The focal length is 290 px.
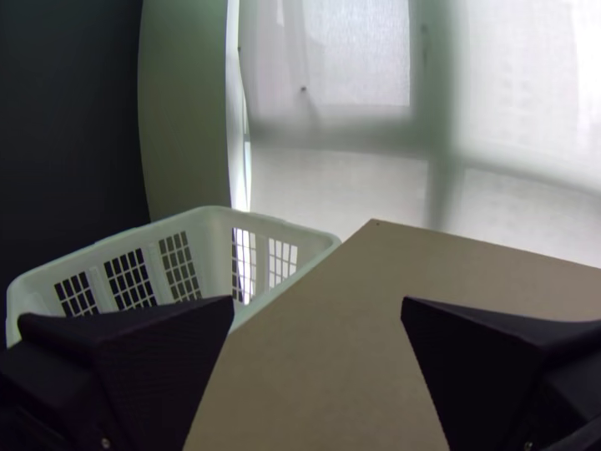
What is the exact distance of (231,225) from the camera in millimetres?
682

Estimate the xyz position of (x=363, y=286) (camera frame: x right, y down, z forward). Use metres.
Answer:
(0.082, 0.079, 0.365)

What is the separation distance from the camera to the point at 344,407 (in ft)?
0.641

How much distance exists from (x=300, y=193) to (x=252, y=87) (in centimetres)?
31.8

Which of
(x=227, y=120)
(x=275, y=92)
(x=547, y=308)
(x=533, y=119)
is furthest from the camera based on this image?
(x=227, y=120)

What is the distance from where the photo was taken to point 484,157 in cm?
49.1

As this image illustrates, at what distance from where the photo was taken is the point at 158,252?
0.608 meters

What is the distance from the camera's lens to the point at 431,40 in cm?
45.4

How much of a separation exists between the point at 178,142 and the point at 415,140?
2.467 feet

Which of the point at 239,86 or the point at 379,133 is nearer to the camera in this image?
the point at 379,133

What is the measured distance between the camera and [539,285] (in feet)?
1.054

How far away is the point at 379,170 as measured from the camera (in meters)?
0.614

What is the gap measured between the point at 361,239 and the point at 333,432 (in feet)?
1.201

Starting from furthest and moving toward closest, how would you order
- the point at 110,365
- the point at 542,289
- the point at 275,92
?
the point at 275,92, the point at 542,289, the point at 110,365

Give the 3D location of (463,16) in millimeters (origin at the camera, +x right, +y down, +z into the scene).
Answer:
(320, -427, 395)

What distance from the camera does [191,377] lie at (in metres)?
0.072

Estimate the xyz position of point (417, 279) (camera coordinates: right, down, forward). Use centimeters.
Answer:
(16.2, 7.5, 37.2)

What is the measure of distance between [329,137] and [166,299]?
54.9cm

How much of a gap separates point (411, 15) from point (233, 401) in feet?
2.280

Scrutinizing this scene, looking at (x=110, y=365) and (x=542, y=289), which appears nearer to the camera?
(x=110, y=365)

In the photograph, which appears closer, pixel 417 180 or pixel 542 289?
pixel 542 289

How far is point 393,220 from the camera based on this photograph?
2.092 ft

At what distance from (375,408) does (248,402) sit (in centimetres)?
10.3
